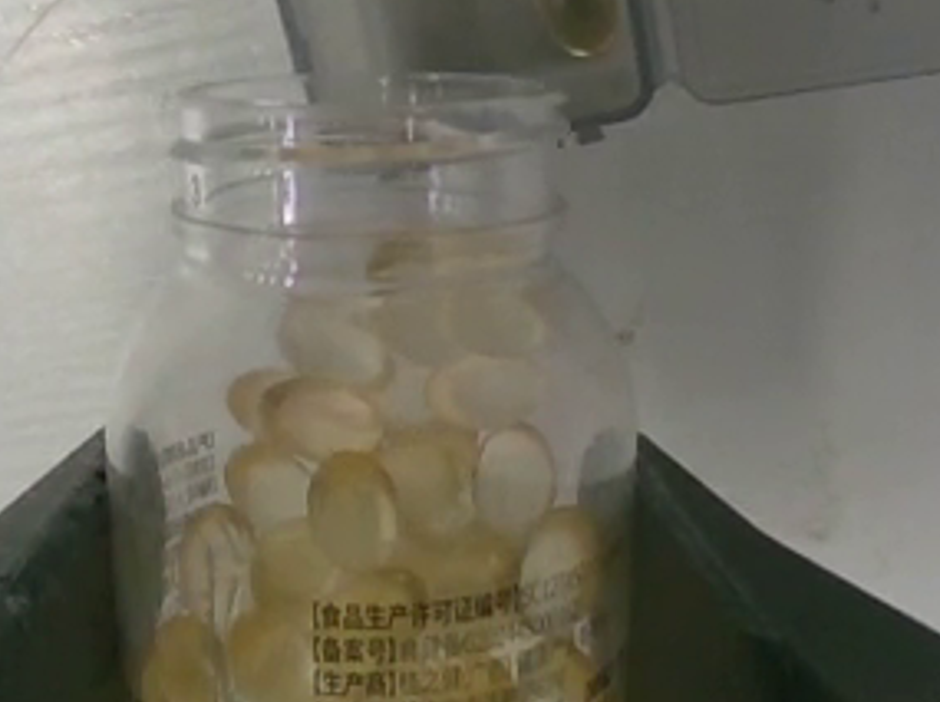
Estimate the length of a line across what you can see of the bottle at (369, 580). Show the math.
True size: about 4.7 cm
Edge pixels: (117, 580), (625, 580)
Size in the image = 625 - 117 = 508 px
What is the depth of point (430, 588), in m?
0.105
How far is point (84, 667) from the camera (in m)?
0.110
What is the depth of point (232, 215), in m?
0.110
